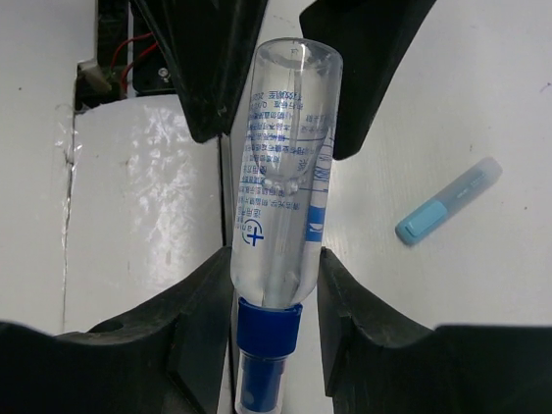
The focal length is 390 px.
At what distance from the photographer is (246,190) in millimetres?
129

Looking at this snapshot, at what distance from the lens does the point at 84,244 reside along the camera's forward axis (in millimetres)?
365

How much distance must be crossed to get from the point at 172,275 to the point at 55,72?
25.5 centimetres

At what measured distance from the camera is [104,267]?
14.12 inches

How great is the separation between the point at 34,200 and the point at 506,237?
0.453 meters

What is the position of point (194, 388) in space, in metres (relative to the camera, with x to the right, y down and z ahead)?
(-0.019, 0.041, 0.088)

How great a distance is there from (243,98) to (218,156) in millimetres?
69

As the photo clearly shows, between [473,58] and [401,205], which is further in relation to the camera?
[473,58]

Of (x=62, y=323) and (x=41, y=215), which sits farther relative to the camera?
(x=41, y=215)

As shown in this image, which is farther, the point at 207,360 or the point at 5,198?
the point at 5,198

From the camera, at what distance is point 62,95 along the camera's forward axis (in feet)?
1.329

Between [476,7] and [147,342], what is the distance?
1.617 feet

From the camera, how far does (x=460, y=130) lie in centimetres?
38.0

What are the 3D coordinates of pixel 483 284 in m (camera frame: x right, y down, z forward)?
(0.190, 0.071, 0.342)

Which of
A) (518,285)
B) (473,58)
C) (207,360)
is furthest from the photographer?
(473,58)

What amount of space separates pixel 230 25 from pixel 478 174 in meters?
0.324

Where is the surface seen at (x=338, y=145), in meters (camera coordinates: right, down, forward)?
(0.027, -0.027, 0.168)

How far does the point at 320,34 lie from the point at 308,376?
0.273m

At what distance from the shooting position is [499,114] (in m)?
0.383

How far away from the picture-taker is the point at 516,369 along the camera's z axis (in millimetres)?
31

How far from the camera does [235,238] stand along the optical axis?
0.132 meters

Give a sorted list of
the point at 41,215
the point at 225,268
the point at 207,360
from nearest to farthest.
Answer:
1. the point at 207,360
2. the point at 225,268
3. the point at 41,215

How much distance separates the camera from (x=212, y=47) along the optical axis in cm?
10.9
